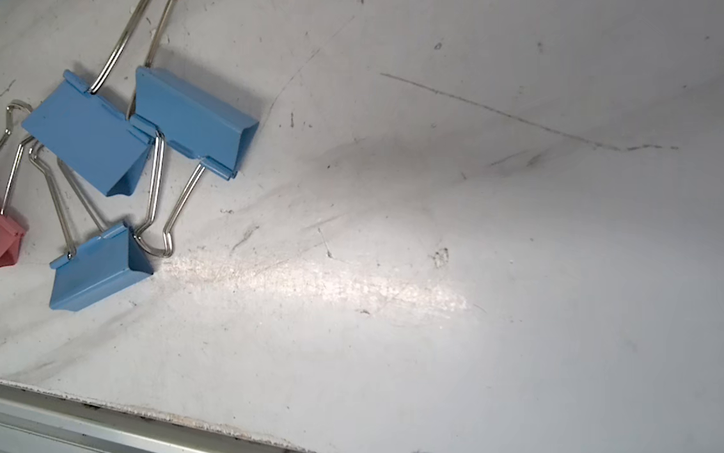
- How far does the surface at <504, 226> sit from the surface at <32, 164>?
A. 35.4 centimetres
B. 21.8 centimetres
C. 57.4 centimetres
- B
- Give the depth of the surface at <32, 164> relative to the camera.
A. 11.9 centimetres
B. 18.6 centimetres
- B
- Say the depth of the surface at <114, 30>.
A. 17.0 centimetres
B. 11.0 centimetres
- A
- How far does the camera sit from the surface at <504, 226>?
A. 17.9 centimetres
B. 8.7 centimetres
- A
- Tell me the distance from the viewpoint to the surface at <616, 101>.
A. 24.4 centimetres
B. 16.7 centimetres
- B
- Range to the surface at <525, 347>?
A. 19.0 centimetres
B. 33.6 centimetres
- A
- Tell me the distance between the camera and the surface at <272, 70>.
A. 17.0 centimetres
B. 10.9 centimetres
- A
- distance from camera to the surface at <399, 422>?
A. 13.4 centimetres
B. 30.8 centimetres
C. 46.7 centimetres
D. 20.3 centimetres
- D
